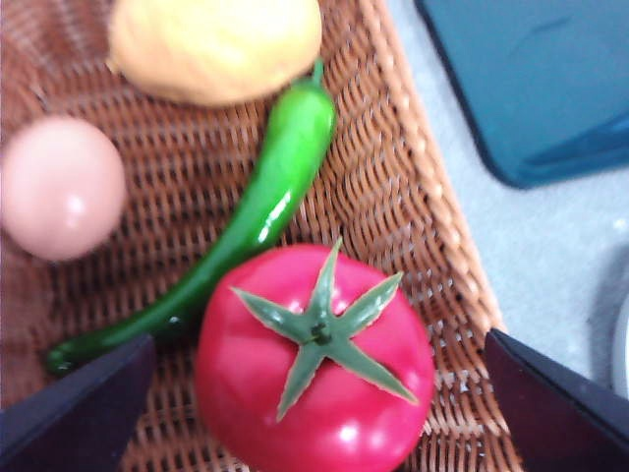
gripper centering move for the green chili: 2.5 cm left, then 2.1 cm up.
gripper centering move for the tomato: 0.3 cm left, then 0.7 cm down.
gripper centering move for the orange-yellow fruit at (x=213, y=44): 4.5 cm left, then 8.0 cm up.
gripper centering move for the pale pink fruit at (x=60, y=188): 9.7 cm left, then 3.0 cm up.
